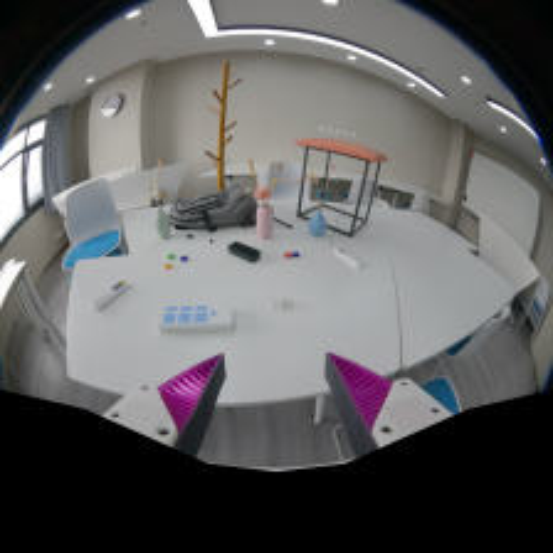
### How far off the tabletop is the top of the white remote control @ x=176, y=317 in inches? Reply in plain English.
The top of the white remote control @ x=176, y=317 is 1.3 inches above the tabletop.

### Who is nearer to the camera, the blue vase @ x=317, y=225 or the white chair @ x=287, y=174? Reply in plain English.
Looking at the blue vase @ x=317, y=225 and the white chair @ x=287, y=174, the camera sits closer to the blue vase.

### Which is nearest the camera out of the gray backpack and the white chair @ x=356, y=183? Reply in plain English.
Between the gray backpack and the white chair @ x=356, y=183, the one more in the foreground is the gray backpack.

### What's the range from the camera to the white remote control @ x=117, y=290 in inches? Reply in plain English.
From the lens, the white remote control @ x=117, y=290 is about 23.5 inches away.

